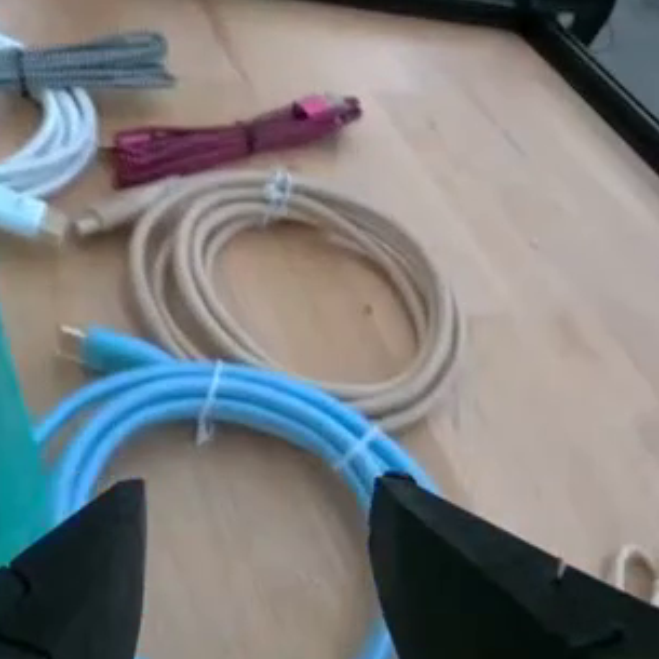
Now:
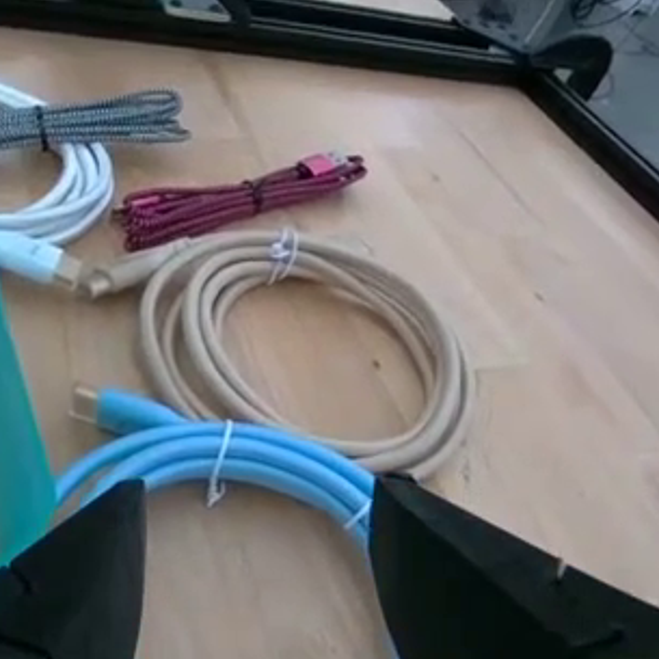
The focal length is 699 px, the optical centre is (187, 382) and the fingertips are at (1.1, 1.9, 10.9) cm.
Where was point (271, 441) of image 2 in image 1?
[261, 383]
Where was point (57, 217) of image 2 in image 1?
[39, 169]
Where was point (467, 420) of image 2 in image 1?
[458, 366]
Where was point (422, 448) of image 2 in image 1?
[413, 392]
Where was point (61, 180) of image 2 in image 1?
[42, 129]
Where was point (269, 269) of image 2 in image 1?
[262, 210]
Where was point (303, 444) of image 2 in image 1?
[293, 386]
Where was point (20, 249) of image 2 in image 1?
[3, 203]
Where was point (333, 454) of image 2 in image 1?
[323, 396]
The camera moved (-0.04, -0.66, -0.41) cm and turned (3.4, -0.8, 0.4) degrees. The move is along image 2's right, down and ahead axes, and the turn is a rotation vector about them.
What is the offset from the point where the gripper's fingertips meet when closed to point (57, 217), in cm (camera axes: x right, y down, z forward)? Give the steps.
In image 1: (39, 169)
Lens distortion: small
Corrected for the turn = (39, 169) rotated by (-3.4, 0.8, -0.4) degrees = (50, 215)
Disparity in x = 50 - 57 = -7 px, too small to triangulate
Depth by eye ≈ 31.5 cm
Right of the camera = (x - centre x) · depth / focal length = (57 - 187) · 31.5 / 699 = -5.9 cm
Down from the camera = (y - centre y) · depth / focal length = (217 - 382) · 31.5 / 699 = -7.4 cm
Offset = (right, down, depth) - fingertips = (-5.9, -7.4, 31.5) - (1.1, 1.9, 10.9) = (-7.0, -9.3, 20.6) cm
Between the fingers? no
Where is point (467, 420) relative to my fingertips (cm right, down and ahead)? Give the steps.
In image 1: (458, 366)
Lens distortion: small, but there's too little parallax to triangulate reliably
Depth by eye ≈ 29.2 cm
Right of the camera = (x - centre x) · depth / focal length = (467 - 187) · 29.2 / 699 = 11.7 cm
Down from the camera = (y - centre y) · depth / focal length = (420 - 382) · 29.2 / 699 = 1.6 cm
Offset = (right, down, depth) - fingertips = (11.7, 1.6, 29.2) - (1.1, 1.9, 10.9) = (10.6, -0.3, 18.3) cm
Between the fingers? no
